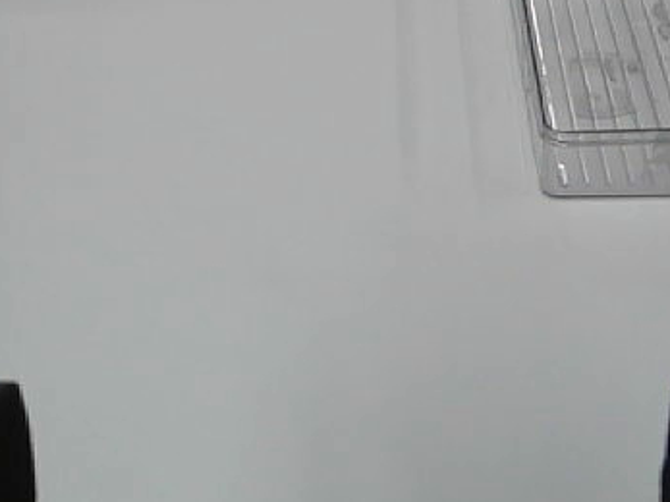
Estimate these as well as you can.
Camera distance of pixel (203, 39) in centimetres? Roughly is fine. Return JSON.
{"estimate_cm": 56}
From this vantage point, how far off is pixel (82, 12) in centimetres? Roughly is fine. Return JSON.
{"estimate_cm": 58}
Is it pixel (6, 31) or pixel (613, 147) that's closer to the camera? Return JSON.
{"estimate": "pixel (613, 147)"}
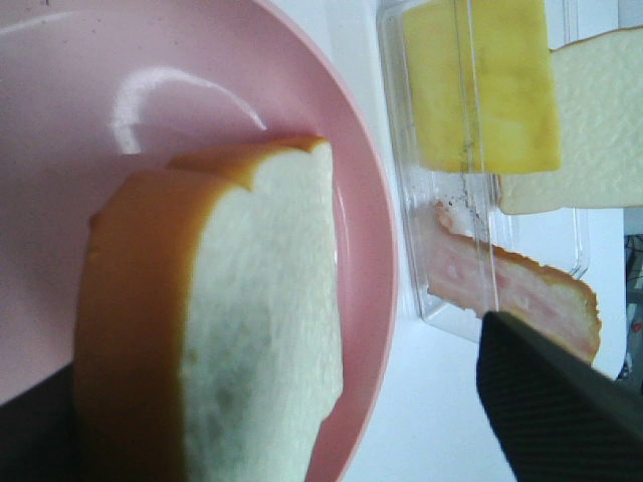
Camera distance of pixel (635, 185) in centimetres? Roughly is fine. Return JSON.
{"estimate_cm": 29}
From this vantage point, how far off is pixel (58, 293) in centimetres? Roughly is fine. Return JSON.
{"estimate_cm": 15}
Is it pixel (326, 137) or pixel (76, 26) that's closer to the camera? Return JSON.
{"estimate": "pixel (76, 26)"}
